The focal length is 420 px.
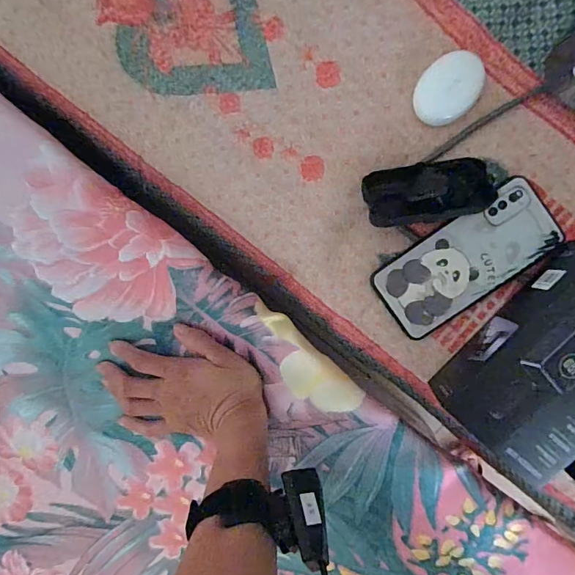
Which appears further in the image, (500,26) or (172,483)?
(172,483)

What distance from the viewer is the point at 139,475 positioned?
0.433m

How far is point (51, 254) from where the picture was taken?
0.405 meters

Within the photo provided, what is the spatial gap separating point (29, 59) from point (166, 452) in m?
0.415

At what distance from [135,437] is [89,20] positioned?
404mm

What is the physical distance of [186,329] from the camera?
407 mm

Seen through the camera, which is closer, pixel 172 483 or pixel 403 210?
pixel 403 210

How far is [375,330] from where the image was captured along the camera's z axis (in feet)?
1.370

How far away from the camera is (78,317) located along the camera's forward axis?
16.15 inches

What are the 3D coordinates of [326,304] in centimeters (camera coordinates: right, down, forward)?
(3.9, 1.7, 42.5)

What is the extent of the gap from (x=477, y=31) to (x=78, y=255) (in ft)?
1.352

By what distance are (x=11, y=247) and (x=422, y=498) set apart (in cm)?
46.3

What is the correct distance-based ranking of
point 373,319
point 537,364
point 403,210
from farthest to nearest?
point 373,319 > point 403,210 > point 537,364

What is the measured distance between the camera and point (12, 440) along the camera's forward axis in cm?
43.2

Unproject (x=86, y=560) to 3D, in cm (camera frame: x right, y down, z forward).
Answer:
(-22.1, 30.0, 44.7)

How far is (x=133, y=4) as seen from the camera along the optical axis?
1.274 ft

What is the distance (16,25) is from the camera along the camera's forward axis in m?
0.412

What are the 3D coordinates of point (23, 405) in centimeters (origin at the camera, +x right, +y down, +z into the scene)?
(-27.2, 12.1, 42.4)

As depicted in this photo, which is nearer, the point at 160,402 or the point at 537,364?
the point at 537,364

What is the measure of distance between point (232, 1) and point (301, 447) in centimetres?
42.2

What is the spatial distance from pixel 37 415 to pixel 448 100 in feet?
1.645

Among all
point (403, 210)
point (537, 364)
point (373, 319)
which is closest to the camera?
point (537, 364)

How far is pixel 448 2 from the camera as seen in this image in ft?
1.215
